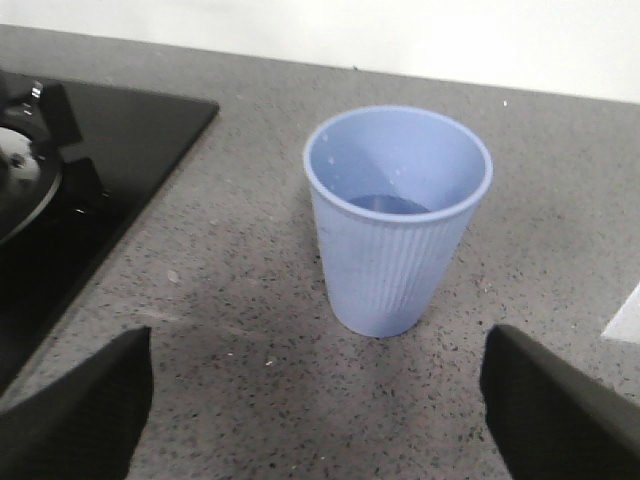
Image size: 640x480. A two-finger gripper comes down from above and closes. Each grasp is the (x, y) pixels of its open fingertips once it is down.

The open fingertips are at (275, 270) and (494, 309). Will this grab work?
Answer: No

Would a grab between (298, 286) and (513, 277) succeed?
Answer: No

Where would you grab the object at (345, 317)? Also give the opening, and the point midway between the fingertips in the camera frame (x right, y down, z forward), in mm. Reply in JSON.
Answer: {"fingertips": [[297, 208], [483, 202]], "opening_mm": 90, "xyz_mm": [32, -12, 236]}

